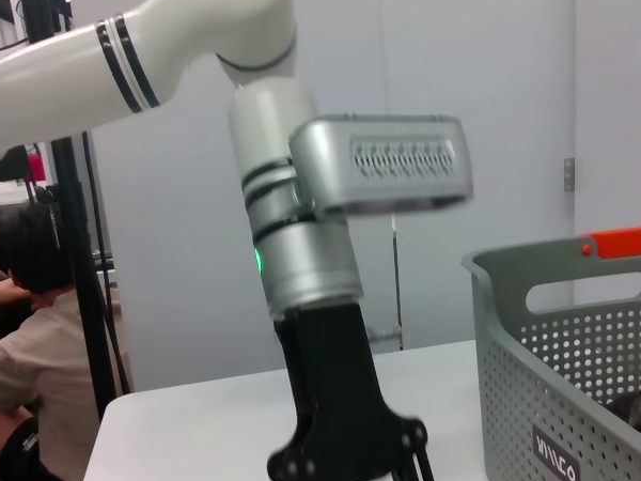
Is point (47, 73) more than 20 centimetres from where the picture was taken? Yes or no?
yes
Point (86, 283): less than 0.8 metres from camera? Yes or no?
no
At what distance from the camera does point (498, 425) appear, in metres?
About 0.492 metres from the camera.
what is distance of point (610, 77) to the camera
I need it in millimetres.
756 millimetres.
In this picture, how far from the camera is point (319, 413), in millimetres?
It's about 354 millimetres away.
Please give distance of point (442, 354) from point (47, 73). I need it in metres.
approx 0.586 metres
